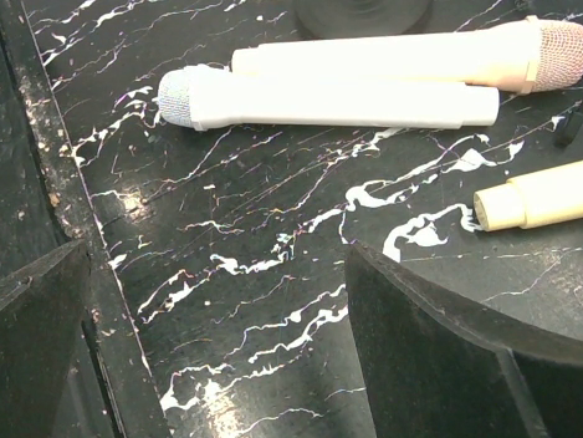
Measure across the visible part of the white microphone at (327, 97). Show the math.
Real size ≈ 23.1 cm
Endpoints: (158, 97), (499, 97)
Size in pixels = 499 - 158 = 341 px
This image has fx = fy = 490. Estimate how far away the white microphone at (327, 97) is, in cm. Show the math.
Depth = focal length * real size / size in pixels = 490 * 23.1 / 341 = 33.2 cm
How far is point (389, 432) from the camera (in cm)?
11.0
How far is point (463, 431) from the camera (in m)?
0.078
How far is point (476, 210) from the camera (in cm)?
30.3
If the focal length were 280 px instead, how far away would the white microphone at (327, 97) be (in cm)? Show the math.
Depth = focal length * real size / size in pixels = 280 * 23.1 / 341 = 19.0 cm
